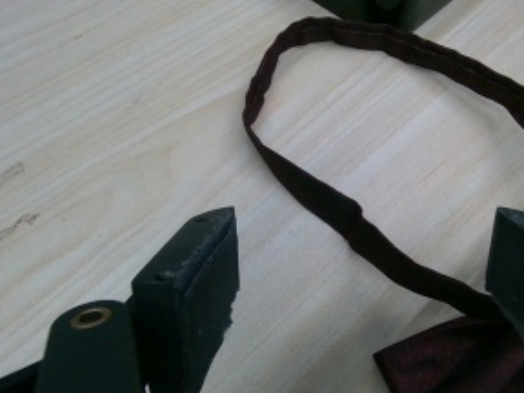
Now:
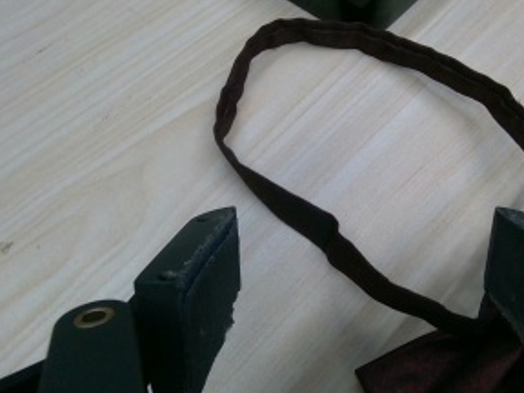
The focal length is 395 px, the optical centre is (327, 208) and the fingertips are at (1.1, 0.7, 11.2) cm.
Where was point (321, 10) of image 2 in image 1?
[347, 13]
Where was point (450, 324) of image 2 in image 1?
[475, 307]
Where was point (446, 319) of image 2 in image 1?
[471, 302]
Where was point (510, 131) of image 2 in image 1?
out of view
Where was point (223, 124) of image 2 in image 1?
[252, 111]
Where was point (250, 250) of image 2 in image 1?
[271, 233]
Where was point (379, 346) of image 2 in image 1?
[399, 330]
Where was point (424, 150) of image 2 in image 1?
[445, 147]
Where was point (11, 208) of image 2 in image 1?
[40, 181]
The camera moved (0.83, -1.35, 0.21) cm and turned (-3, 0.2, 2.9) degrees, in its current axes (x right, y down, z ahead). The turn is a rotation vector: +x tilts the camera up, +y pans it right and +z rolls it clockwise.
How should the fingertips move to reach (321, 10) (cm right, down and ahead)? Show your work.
Same point in image 1: (347, 13)
Lens distortion: small
Without the rotation = (347, 13) rotated by (3, -0.2, -2.9) degrees = (335, -14)
Disparity in y = -14 - 10 = -24 px
Pixels from centre = -14 - 208 = -222 px
Depth = (focal length * move down - pixels from centre * move ahead) / disparity = (395 * (-1.35) - (-222) * 0.21) / (-24) = (-533.25 - (-46.62)) / (-24) = -486.63 / (-24) = 20.3 cm
Right of the camera = (x - centre x) * depth / focal length = (321 - 327) * 20.3 / 395 = -0.3 cm
Down from the camera = (y - centre y) * depth / focal length = (10 - 208) * 20.3 / 395 = -10.2 cm
From the fingertips = (right, down, depth) - fingertips = (-0.3, -10.2, 20.3) - (1.1, 0.7, 11.2) = (-1.4, -10.9, 9.1) cm
Is that point where the fingertips would close? no
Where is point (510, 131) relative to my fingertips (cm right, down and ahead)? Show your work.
Same point in image 1: out of view, so can't triangulate
Depth: about 16.3 cm
Right of the camera = (x - centre x) * depth / focal length = (510 - 327) * 16.3 / 395 = 7.6 cm
Down from the camera = (y - centre y) * depth / focal length = (131 - 208) * 16.3 / 395 = -3.2 cm
From the fingertips = (right, down, depth) - fingertips = (7.6, -3.2, 16.3) - (1.1, 0.7, 11.2) = (6.5, -3.9, 5.1) cm
Is that point where the fingertips would close? no
